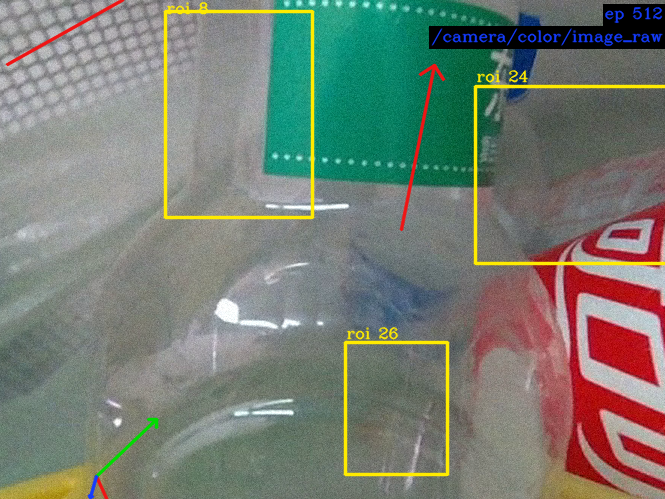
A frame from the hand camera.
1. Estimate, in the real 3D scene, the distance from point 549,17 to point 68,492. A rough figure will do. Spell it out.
eleven inches
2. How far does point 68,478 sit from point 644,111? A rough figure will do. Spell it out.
eleven inches
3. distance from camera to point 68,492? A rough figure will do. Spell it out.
three inches
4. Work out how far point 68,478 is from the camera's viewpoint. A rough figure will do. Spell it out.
three inches
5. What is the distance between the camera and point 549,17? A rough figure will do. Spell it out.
eleven inches
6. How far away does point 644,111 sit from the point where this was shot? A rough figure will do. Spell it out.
eleven inches
